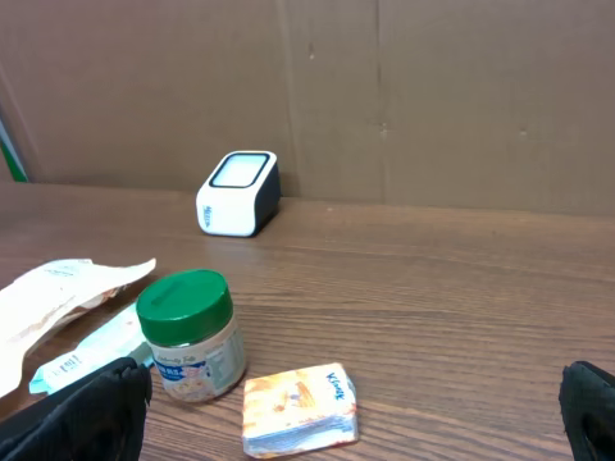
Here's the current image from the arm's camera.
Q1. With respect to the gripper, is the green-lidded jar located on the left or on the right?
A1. left

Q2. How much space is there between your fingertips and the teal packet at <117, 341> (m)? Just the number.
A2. 0.345

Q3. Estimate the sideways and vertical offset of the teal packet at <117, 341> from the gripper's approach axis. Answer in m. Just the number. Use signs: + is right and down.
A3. [-0.215, 0.167]

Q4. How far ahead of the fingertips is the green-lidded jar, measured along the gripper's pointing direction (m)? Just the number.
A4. 0.162

